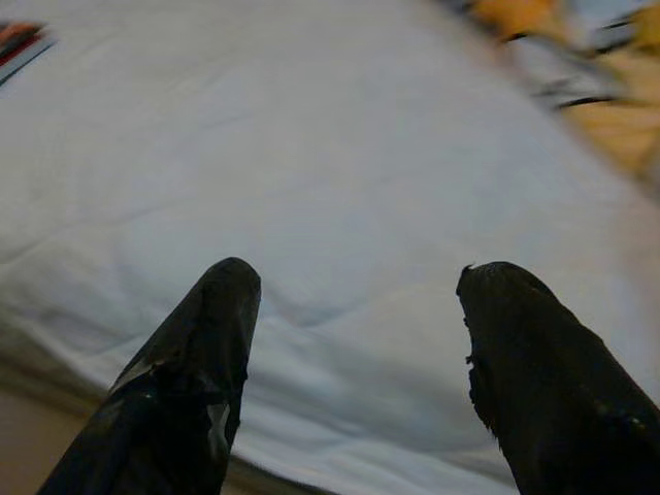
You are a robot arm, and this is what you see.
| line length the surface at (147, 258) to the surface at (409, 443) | 233 mm |
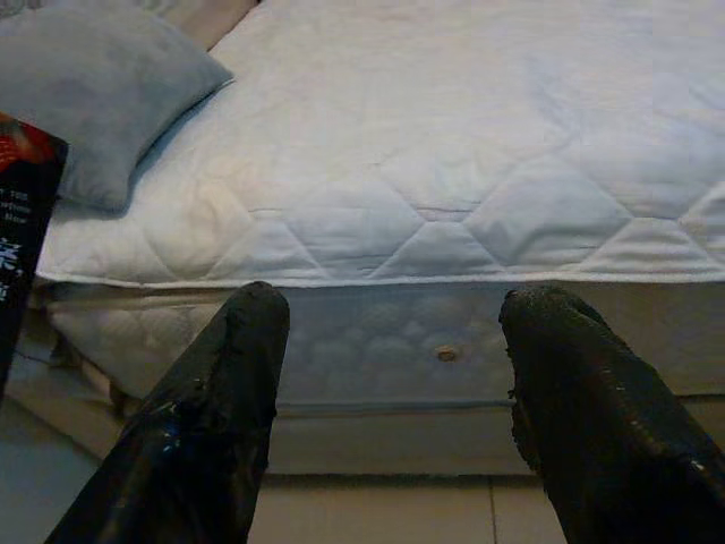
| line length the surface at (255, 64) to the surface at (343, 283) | 568 mm |
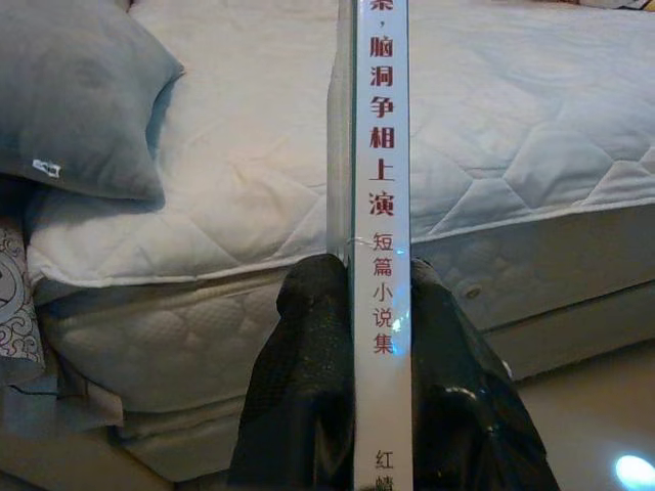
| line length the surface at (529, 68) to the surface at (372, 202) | 706 mm |
